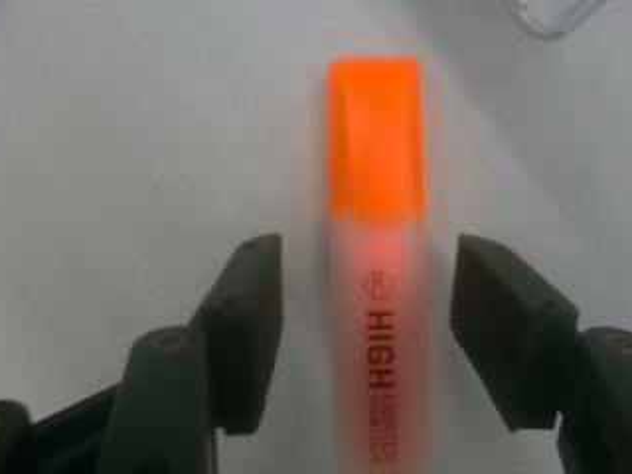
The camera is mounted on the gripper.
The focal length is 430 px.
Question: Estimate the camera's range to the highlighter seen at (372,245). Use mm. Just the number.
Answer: 105

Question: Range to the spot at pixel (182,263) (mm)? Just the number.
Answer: 121

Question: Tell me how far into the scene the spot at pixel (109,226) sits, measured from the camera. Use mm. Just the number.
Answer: 122

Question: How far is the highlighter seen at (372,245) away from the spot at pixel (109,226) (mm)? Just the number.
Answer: 74

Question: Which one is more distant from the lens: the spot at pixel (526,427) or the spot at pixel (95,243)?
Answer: spot at pixel (95,243)

